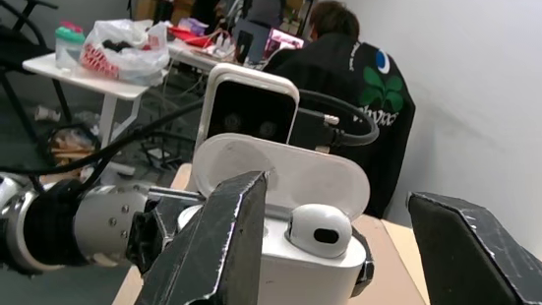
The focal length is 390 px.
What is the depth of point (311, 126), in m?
0.208
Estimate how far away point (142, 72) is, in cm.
148.0
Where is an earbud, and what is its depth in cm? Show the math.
Location: (320, 228)
Opposite edges: (289, 219), (350, 239)
Apparent span = √((350 − 289)² + (239 − 219)²) = 64 px
True span ≈ 2.4 cm
Depth = focal length × true span / apparent span = 390 × 2.4 / 64 = 14.6 cm
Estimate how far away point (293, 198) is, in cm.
17.2
